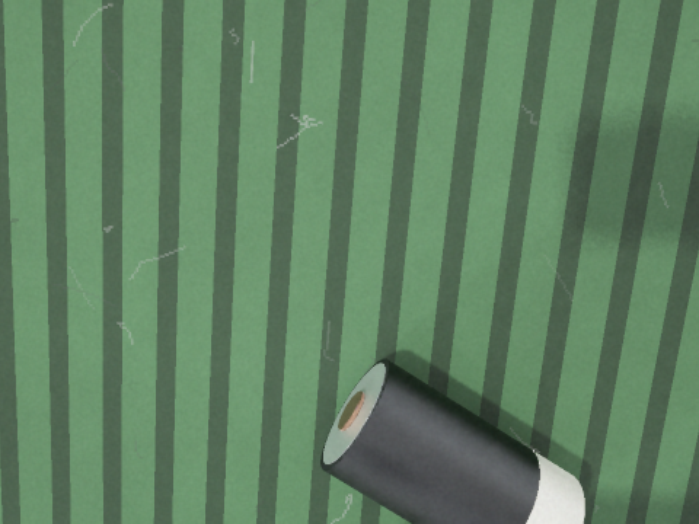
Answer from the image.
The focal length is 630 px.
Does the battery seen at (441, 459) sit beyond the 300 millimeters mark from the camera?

no

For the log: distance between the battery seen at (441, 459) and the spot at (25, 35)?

~151 millimeters

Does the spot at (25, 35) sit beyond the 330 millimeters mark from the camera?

no

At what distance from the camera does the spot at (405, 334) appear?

~179 millimeters

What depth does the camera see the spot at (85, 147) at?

~169 millimeters

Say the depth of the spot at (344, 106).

~166 millimeters

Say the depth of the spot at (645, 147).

~168 millimeters

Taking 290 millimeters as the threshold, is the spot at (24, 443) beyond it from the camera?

no

